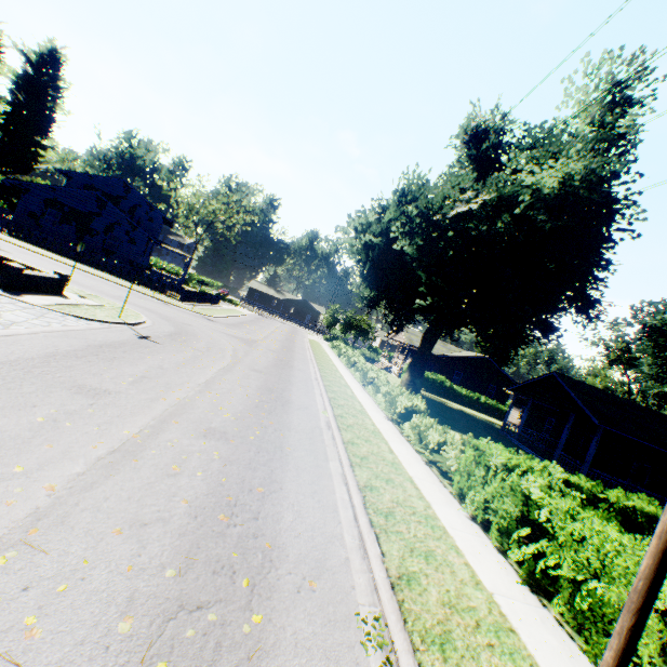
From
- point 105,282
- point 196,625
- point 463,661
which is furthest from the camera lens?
point 105,282

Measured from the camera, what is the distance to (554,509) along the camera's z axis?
6330 millimetres

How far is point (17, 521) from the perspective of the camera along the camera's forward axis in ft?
12.3

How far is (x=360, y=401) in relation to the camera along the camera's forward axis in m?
17.6

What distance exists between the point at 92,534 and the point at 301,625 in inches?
100

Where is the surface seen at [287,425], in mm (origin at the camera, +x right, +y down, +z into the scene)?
(-1346, 2673, 10074)

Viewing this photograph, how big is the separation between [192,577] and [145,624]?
27.4 inches

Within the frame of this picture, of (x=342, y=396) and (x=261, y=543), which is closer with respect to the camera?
(x=261, y=543)

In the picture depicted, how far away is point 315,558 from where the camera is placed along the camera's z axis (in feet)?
16.4

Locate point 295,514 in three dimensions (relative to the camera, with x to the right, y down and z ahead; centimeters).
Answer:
(-64, 306, 589)

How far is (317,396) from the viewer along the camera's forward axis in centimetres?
1544

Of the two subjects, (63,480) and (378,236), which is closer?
(63,480)

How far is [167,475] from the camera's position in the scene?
5.55 m

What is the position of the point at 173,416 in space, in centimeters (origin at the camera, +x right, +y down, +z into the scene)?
(-354, 185, 771)

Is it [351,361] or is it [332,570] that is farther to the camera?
[351,361]

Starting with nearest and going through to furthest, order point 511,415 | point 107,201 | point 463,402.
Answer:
point 107,201
point 511,415
point 463,402

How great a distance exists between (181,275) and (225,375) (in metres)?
49.2

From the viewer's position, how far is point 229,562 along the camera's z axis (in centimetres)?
431

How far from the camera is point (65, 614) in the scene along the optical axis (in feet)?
10.00

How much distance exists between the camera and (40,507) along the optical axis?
403 centimetres

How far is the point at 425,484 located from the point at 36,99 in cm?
6857

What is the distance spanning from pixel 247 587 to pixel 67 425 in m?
4.10

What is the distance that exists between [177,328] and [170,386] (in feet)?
31.8
